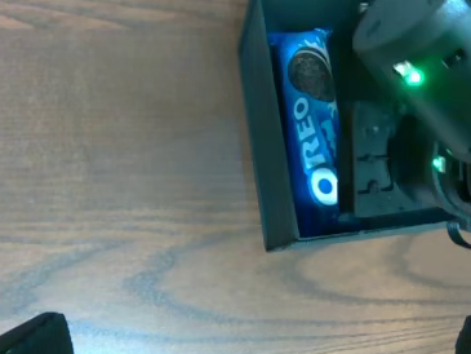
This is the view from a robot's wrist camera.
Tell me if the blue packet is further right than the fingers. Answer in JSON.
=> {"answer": true}
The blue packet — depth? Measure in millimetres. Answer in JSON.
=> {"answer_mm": 323}
